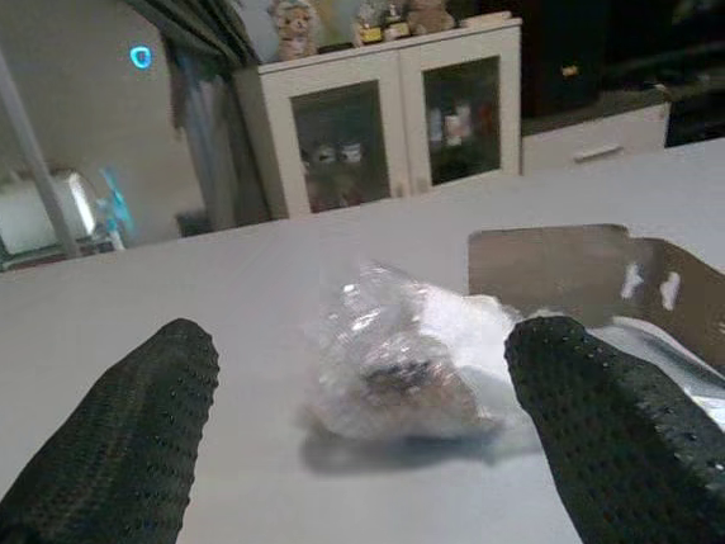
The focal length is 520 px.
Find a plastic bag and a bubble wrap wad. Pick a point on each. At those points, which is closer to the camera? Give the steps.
Plastic bag: pixel (411, 367), depth ≈ 19.6 cm
Bubble wrap wad: pixel (100, 497), depth ≈ 6.0 cm
Comparison: 6.0 < 19.6
Answer: bubble wrap wad
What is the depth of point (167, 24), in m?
1.267
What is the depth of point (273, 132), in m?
1.176
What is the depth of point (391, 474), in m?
0.227
